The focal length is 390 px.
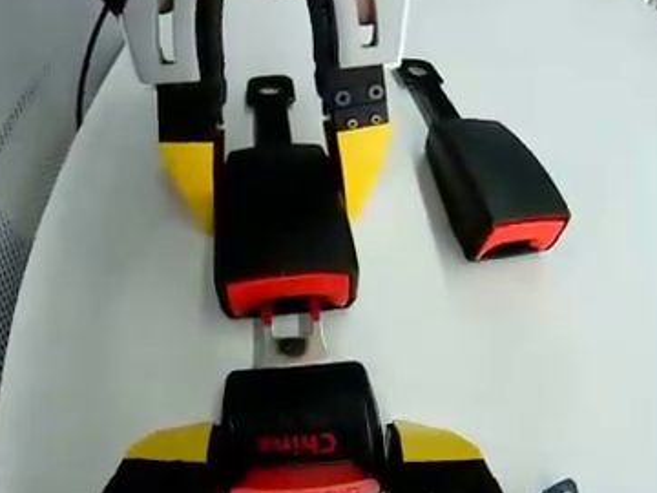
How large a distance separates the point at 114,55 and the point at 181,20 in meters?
0.214

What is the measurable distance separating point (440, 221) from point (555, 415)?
103 millimetres

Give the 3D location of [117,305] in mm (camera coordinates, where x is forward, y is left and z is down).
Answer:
(144, 88, 24)

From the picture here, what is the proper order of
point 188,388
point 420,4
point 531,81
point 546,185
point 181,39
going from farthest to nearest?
point 420,4 > point 531,81 > point 546,185 > point 188,388 > point 181,39

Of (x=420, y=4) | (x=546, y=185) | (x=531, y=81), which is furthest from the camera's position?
(x=420, y=4)

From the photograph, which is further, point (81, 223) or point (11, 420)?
point (81, 223)

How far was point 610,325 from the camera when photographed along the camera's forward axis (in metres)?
0.156

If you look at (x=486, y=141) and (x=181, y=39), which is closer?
(x=181, y=39)

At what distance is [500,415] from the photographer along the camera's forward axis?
132 millimetres

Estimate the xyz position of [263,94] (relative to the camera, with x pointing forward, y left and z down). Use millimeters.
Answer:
(203, 34, -86)

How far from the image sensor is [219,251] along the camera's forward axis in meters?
0.133

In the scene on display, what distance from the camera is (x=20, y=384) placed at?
0.390ft

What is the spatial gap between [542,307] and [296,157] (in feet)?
0.424

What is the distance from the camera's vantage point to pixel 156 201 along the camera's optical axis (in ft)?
0.571

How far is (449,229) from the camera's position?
17.6 cm

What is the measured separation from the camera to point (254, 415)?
11.0cm

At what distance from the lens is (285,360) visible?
0.134 metres

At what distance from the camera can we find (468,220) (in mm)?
160

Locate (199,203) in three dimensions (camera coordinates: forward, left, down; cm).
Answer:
(14.9, 5.1, -1.8)

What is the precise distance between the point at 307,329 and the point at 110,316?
0.273 feet

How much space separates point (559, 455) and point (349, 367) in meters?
0.102

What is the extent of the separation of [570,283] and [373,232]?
0.105 meters
